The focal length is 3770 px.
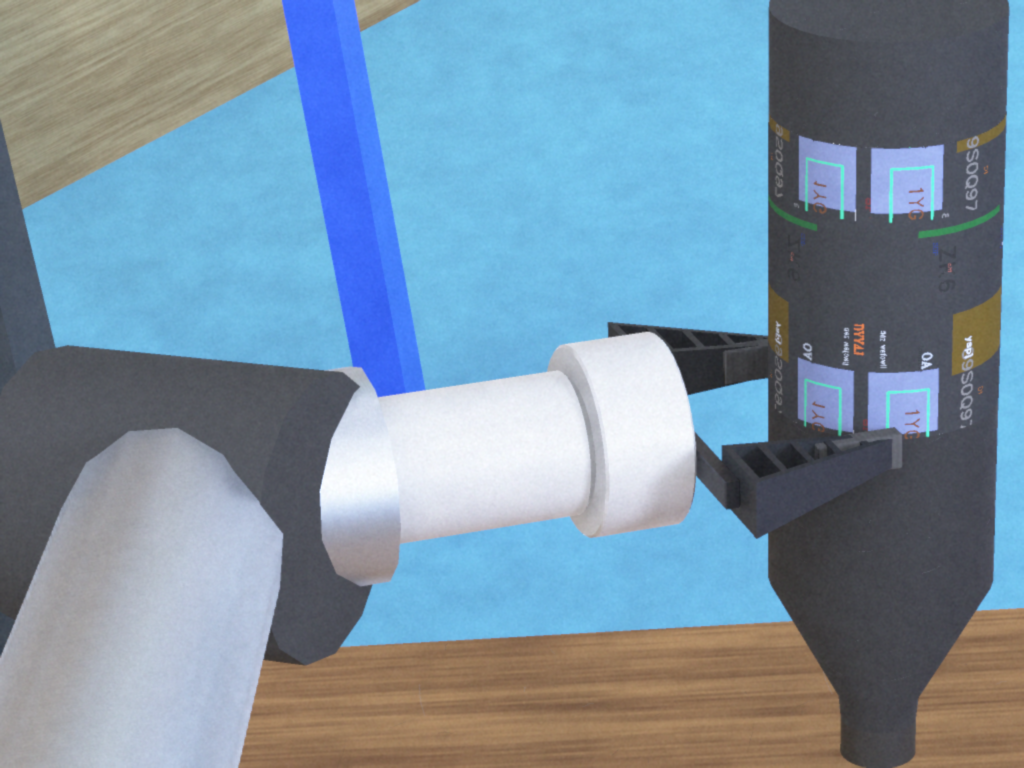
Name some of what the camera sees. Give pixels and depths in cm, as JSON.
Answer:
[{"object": "bottle", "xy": [887, 333], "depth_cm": 138.7}]

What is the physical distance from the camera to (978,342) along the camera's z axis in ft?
4.605

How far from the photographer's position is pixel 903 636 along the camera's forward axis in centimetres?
144.1

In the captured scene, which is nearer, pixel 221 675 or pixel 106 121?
pixel 221 675

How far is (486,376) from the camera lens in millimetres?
3495

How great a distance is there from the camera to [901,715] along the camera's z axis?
4.869 feet

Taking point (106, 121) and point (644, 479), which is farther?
point (106, 121)

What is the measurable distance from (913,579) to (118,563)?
1.188ft

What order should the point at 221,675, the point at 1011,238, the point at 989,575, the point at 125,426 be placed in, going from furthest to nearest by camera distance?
the point at 1011,238 > the point at 989,575 > the point at 125,426 > the point at 221,675

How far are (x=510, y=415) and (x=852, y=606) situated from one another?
0.159 metres

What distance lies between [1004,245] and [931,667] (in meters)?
2.129

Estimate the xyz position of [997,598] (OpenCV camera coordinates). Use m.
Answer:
(0.397, 0.175, 3.081)

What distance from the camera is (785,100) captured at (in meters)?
1.376

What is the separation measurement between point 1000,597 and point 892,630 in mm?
1666

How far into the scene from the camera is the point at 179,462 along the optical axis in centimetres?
129.1

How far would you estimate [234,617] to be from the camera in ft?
3.946

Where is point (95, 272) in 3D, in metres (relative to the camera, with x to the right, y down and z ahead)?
(-0.417, -0.112, 3.774)

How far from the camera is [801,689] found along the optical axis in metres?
1.640
